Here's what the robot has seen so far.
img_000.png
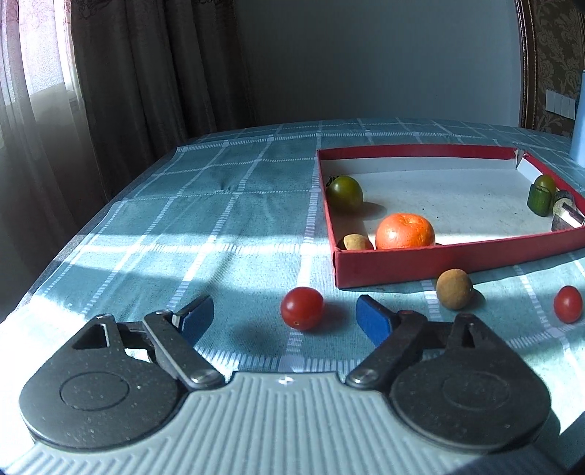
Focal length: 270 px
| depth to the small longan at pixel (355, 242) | 174 mm |
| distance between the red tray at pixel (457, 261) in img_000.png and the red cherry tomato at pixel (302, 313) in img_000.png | 111 mm |
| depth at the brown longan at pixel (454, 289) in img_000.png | 139 mm |
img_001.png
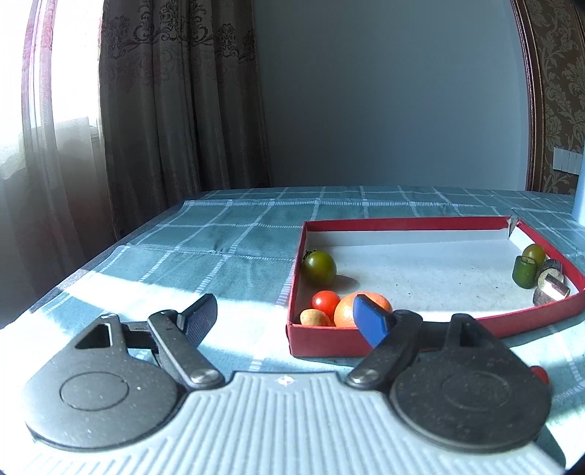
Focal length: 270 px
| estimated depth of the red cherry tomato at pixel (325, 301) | 208 mm |
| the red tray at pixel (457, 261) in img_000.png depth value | 159 mm |
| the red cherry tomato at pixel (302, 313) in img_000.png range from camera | 147 mm |
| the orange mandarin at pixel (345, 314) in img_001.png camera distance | 183 mm |
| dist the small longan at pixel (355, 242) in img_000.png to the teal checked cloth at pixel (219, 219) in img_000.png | 151 mm |
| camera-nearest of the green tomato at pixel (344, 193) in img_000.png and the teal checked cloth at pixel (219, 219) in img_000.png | The green tomato |
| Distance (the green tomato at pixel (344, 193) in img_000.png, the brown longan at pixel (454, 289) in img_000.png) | 126 mm |
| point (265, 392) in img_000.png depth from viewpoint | 56 mm |
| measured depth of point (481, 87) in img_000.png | 790 mm |
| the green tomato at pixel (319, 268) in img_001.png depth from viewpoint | 250 mm |
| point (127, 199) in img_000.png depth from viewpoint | 360 mm |
